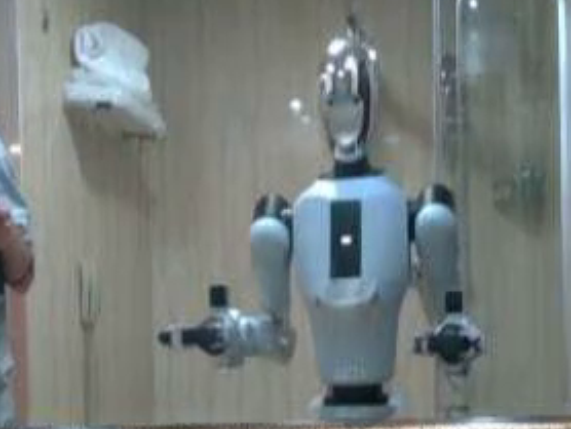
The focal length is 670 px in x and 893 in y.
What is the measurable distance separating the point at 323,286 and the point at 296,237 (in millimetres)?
120

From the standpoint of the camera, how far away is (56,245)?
2192 mm

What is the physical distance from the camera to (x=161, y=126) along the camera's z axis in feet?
8.406

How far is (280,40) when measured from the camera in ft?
9.088

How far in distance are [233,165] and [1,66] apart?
34.50 inches

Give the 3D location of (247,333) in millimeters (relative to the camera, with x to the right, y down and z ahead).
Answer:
(-79, 194, 1456)

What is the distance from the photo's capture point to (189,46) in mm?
2847

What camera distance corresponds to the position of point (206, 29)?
9.321 ft

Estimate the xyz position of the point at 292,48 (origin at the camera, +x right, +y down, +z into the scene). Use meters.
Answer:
(0.040, -0.486, 2.755)

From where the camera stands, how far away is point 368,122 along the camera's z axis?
1.505m

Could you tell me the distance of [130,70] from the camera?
2479 mm

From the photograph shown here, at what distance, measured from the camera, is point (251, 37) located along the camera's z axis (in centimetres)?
279.8

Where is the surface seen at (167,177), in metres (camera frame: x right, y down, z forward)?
(-0.455, -0.100, 2.780)

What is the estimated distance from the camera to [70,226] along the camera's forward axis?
90.58 inches
